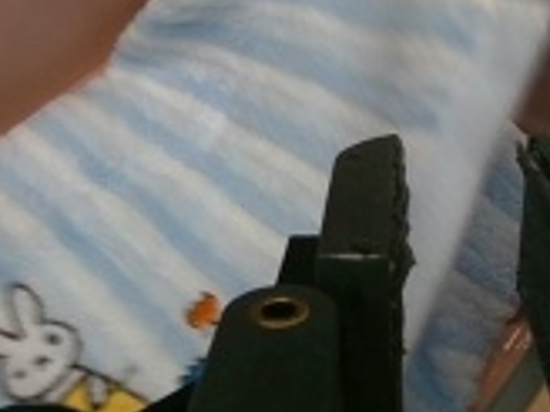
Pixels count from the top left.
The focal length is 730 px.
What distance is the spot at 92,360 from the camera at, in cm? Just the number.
20.4

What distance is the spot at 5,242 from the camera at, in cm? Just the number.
22.5

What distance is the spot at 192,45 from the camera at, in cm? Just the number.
21.9

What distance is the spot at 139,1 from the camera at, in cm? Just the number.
25.4

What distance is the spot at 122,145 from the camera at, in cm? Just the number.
23.1

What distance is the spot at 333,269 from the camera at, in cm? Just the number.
7.6

